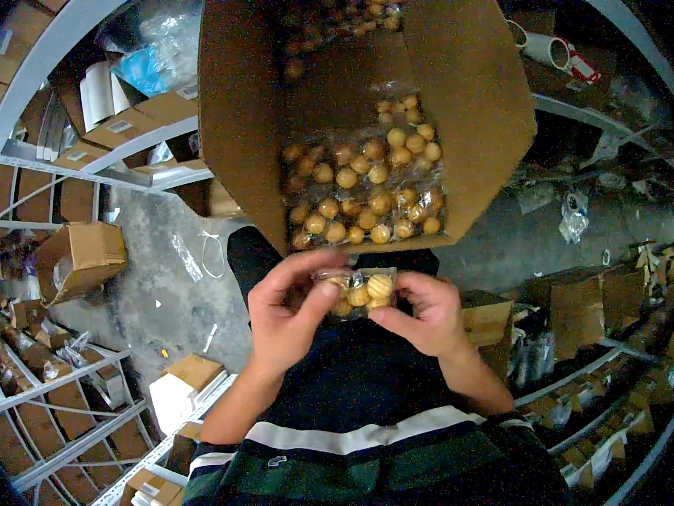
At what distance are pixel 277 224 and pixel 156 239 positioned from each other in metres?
1.124

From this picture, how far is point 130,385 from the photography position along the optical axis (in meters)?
1.049

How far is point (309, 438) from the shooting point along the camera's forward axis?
24.5cm

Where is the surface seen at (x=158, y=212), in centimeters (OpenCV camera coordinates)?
(-89.5, -20.3, 106.9)

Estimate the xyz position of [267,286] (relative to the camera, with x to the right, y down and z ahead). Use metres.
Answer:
(-0.059, 0.029, 0.216)

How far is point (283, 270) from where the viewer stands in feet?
0.714

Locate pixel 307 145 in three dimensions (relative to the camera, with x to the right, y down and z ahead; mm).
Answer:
(-34, -127, 288)

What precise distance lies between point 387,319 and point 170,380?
40.22 inches

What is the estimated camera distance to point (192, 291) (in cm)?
106.2

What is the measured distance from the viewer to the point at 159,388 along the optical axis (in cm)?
76.6

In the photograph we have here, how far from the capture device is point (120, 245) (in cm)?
105.2

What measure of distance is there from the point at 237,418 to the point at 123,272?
4.162 ft

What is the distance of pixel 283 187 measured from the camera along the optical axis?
0.293 metres

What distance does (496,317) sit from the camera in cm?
76.1

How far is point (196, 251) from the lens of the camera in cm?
108.5
